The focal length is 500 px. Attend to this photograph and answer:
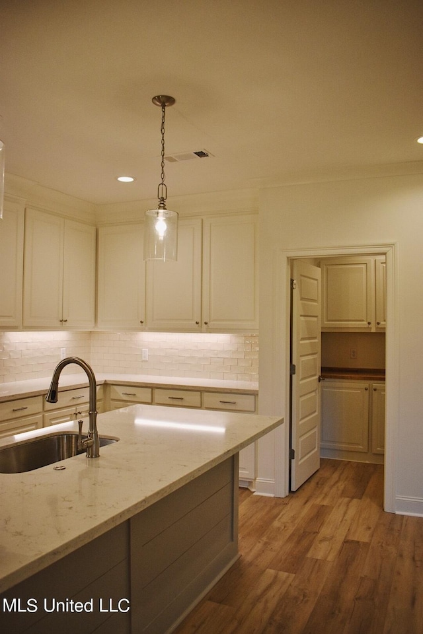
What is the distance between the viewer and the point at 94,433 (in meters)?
2.06

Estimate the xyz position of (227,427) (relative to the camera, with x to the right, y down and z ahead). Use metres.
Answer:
(0.08, 0.58, 2.62)

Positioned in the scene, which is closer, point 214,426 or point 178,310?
point 214,426

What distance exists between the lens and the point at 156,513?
84.0 inches

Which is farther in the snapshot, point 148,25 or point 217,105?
point 217,105

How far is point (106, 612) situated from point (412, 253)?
3.09 meters

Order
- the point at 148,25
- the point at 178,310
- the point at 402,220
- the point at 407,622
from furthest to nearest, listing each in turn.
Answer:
the point at 178,310 > the point at 402,220 > the point at 407,622 > the point at 148,25

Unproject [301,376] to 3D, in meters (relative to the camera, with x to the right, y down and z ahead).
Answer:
(0.77, 0.52, 4.35)

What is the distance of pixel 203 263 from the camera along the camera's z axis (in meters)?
4.69

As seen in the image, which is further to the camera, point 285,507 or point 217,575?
point 285,507

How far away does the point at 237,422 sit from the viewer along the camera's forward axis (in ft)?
8.96

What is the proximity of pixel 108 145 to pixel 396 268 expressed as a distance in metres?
2.27

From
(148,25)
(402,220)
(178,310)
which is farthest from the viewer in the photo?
(178,310)

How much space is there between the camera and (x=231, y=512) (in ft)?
9.59

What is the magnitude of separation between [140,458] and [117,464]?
0.11 meters

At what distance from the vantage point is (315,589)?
2.74 metres

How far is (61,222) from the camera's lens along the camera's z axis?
473 centimetres

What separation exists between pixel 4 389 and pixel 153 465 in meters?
2.55

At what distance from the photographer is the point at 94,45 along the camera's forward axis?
2.17 metres

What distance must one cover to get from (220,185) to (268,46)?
86.2 inches

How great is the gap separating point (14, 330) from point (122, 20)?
2885 millimetres

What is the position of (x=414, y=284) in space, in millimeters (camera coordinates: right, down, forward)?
(1505, -243, 3744)

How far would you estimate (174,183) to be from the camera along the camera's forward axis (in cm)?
431
